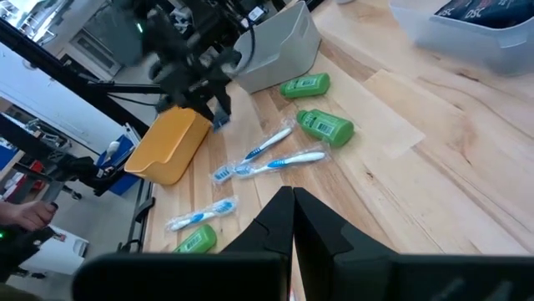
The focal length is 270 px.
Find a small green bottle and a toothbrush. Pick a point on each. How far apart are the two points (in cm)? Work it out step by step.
Small green bottle: pixel (329, 128), depth: about 35.8 cm
Toothbrush: pixel (245, 170), depth: about 44.6 cm
Gap in the image plane: about 13.3 cm
Depth gap = 44.6 - 35.8 = 8.8 cm
Distance = sqrt(gap in the image plane^2 + depth gap^2) = sqrt(13.3^2 + 8.8^2) = 15.9 cm
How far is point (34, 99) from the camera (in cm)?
341.8
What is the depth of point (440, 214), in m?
0.241
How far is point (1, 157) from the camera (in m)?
2.944
